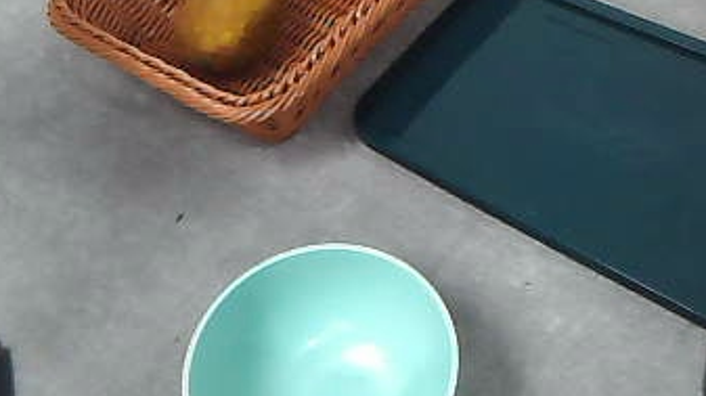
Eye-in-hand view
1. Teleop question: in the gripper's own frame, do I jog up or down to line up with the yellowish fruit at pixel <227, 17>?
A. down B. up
A. down
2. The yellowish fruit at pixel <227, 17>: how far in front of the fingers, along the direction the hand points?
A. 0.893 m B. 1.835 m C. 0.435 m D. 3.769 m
C. 0.435 m
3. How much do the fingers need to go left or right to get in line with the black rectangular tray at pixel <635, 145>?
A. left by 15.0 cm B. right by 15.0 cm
B. right by 15.0 cm
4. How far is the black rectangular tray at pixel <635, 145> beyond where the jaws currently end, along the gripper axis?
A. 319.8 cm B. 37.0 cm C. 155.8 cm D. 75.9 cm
B. 37.0 cm
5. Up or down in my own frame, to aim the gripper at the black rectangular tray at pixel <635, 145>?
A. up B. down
B. down
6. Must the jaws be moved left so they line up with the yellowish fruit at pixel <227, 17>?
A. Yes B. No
A. Yes
